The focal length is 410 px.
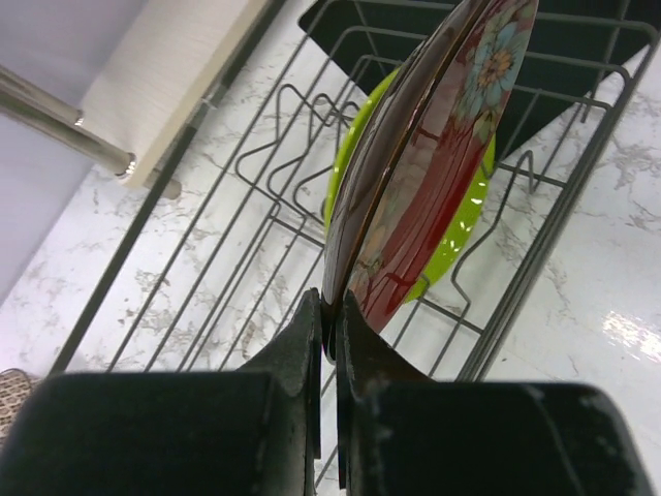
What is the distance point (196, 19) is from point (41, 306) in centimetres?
41.8

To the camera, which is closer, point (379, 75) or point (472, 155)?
point (472, 155)

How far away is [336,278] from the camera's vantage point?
0.395ft

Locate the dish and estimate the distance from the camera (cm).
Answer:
(434,176), 17.5 cm

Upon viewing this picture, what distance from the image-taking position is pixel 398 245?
179 millimetres

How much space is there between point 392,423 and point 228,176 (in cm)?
43.6

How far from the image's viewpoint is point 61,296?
1.705ft

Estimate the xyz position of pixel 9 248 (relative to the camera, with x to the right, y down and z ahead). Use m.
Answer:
(-0.457, -0.002, 0.561)

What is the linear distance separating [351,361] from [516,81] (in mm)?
315

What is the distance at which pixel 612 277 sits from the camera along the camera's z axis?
0.251 metres

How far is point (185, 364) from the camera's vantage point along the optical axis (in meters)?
0.388

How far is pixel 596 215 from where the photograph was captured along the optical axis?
26.5 centimetres

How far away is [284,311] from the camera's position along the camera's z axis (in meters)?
0.355

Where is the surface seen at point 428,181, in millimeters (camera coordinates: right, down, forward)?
(39, -29, 173)

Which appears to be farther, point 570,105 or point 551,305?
point 570,105

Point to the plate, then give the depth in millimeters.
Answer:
[470, 222], 289 millimeters

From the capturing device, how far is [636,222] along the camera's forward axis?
0.832ft

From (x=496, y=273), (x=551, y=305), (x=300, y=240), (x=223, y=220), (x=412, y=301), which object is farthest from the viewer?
(x=223, y=220)

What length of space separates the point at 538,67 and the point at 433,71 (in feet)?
0.858
